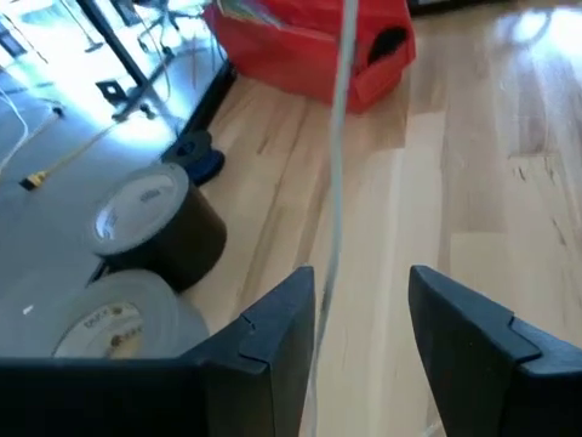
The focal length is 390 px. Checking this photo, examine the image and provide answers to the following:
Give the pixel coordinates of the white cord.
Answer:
(338, 158)

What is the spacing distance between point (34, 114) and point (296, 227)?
154.33 inches

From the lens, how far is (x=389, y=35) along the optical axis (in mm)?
433

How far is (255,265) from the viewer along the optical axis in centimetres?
37.4

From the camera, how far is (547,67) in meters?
0.407

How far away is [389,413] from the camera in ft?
0.822

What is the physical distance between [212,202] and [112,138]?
2629 millimetres

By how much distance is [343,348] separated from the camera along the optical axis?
290 millimetres

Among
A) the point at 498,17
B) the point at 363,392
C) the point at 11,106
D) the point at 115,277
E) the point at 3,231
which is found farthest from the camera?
the point at 11,106

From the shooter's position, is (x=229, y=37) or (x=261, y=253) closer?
(x=261, y=253)

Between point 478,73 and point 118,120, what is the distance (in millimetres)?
2942

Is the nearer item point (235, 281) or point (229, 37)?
point (235, 281)

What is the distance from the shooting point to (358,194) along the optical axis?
15.14 inches

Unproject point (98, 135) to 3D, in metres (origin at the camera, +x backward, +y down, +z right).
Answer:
(-2.889, -0.591, -1.361)

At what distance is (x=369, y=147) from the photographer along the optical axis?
0.425 meters

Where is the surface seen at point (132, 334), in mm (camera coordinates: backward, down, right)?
(-359, 104, -141)

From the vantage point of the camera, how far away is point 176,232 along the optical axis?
354 mm

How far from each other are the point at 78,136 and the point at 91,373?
3.389 meters
